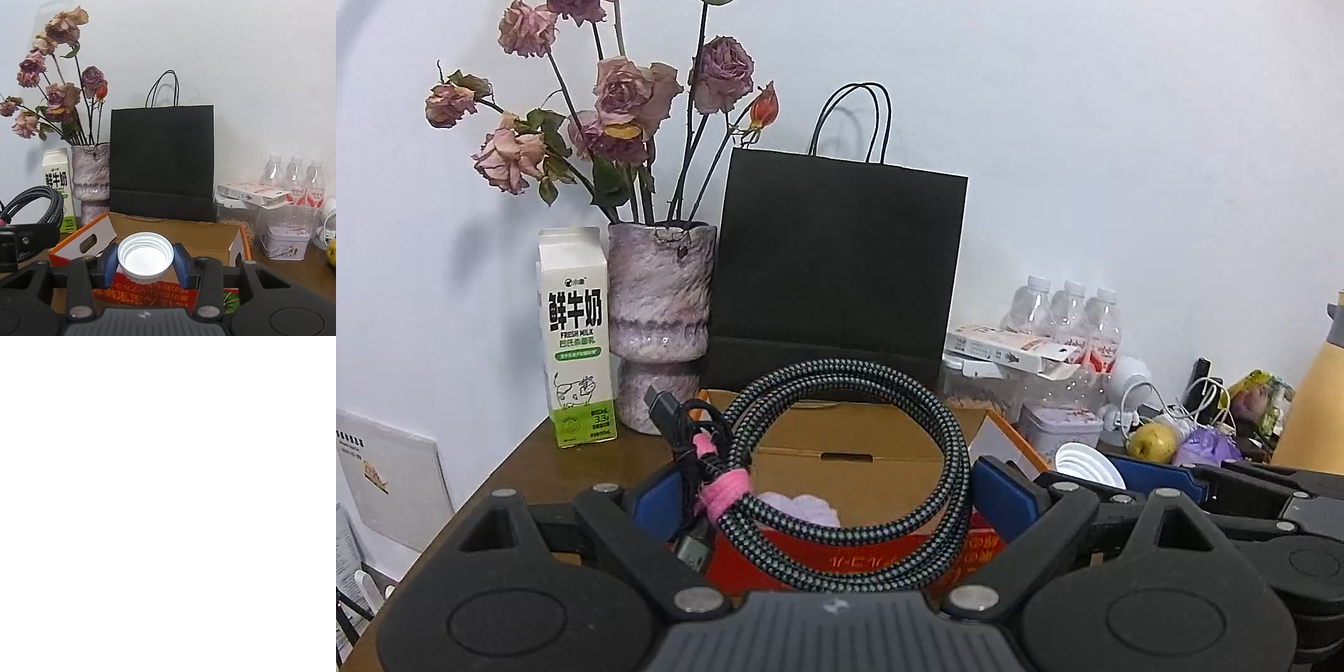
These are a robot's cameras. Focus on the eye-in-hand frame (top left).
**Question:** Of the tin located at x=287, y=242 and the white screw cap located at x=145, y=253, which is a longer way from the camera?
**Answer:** The tin.

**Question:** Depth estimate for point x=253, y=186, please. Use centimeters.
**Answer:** Roughly 48.3 centimeters.

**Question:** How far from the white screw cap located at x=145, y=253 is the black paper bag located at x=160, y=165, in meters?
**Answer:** Roughly 0.369 meters.

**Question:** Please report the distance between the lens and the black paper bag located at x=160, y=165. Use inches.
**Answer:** Roughly 19.3 inches.

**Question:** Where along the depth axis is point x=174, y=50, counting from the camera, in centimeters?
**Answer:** Roughly 55.3 centimeters.

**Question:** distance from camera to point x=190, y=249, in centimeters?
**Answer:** Roughly 47.5 centimeters.

